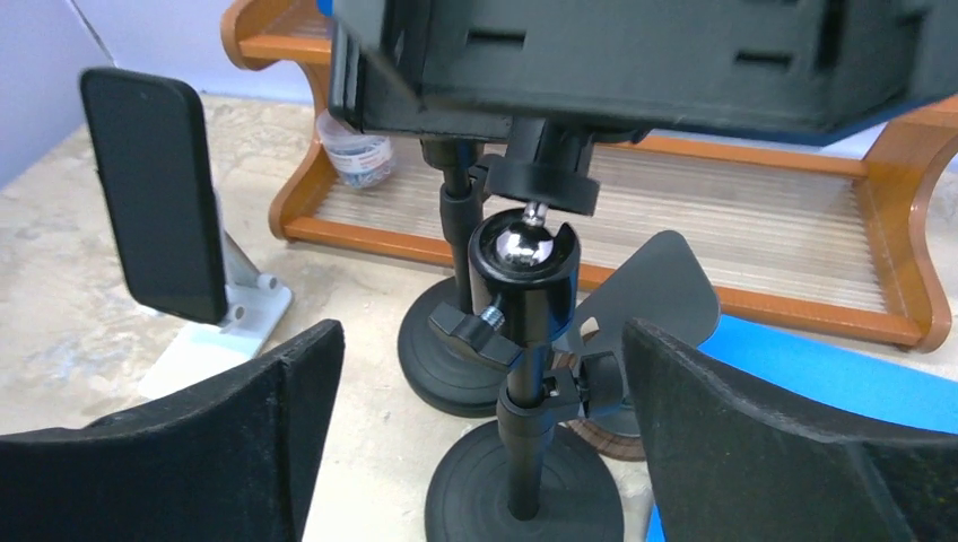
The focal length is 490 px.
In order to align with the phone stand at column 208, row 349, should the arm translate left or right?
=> Left, as far as I can tell.
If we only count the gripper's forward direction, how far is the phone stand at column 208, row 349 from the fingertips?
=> 9.9 cm forward.
